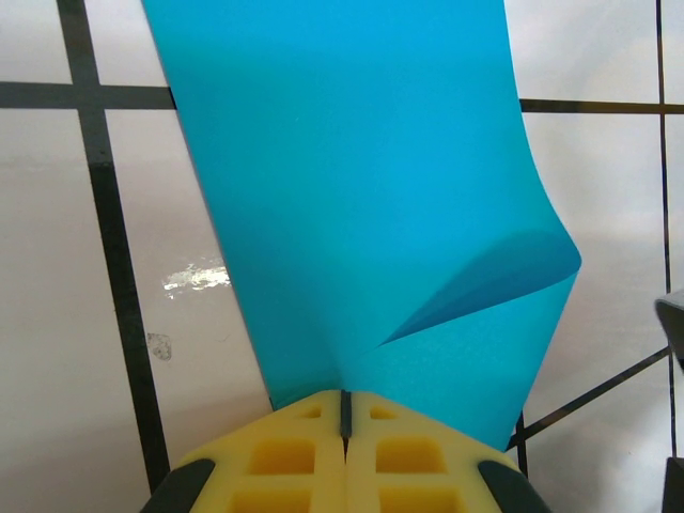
**Tell me the distance between the camera and the spot at (455,403). (in metres) Number only.**
0.114

**does the spot at (517,84) sit further than 0.09 meters away from the lens
(Y/N)**
Y

**Distance, the spot at (367,221) to the spot at (455,403) in metres? Number only.**
0.056

**Would you say the spot at (367,221) sits under 0.06 meters away from the camera? (Y/N)**
N

**Quick one: depth of the spot at (298,376) in metres? Number only.**
0.091

